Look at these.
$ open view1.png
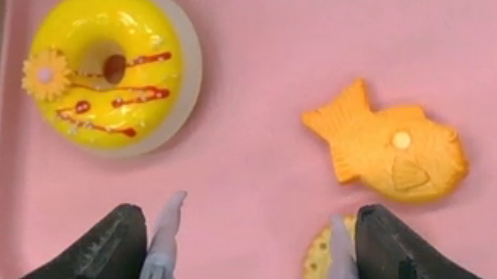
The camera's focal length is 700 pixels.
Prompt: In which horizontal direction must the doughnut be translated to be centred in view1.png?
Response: Right

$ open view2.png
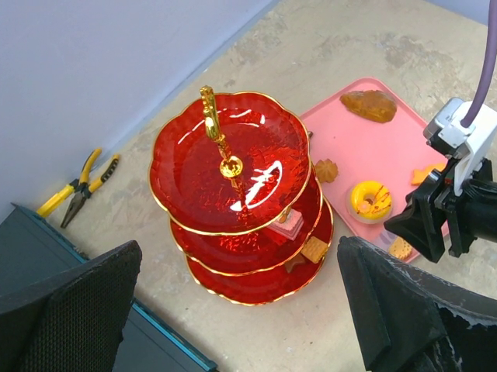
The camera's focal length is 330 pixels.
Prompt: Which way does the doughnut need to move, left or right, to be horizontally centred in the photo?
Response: Left

